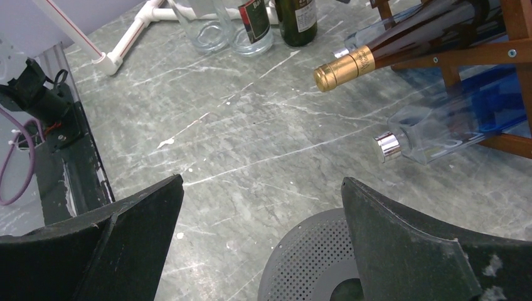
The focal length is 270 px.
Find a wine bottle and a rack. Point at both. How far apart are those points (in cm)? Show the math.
Wine bottle: pixel (305, 29), depth: about 50.6 cm
Rack: pixel (512, 51), depth: about 25.2 cm
Gap in the image plane: about 20.8 cm
Depth gap = 50.6 - 25.2 = 25.4 cm
Total distance = sqrt(gap in the image plane^2 + depth gap^2) = sqrt(20.8^2 + 25.4^2) = 32.8 cm
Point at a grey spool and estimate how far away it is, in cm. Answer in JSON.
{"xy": [311, 263], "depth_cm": 28.4}
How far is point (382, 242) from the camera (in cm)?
9.4
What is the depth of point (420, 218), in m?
0.088
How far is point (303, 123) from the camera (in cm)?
45.0
